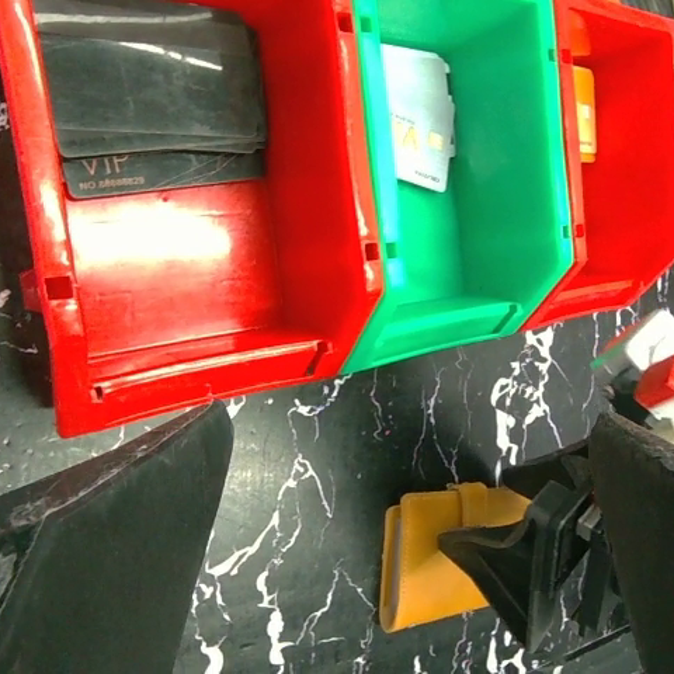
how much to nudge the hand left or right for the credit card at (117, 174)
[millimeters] Left: 121 mm
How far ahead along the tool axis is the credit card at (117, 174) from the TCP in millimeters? 131 mm
